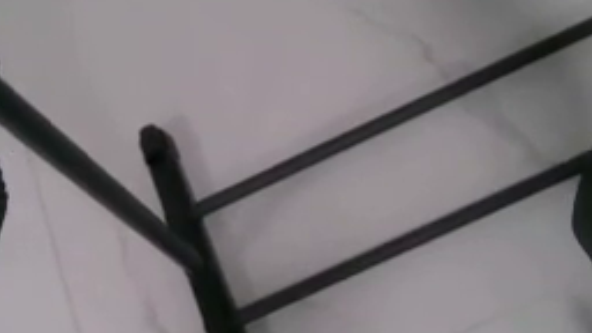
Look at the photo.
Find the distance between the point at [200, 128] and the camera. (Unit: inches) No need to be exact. 37
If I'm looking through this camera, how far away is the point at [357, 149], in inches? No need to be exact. 35
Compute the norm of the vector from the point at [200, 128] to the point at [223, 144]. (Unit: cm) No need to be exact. 4
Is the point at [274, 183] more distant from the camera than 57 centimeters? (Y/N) Y
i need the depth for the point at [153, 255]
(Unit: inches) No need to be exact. 35
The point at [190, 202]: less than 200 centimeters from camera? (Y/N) Y
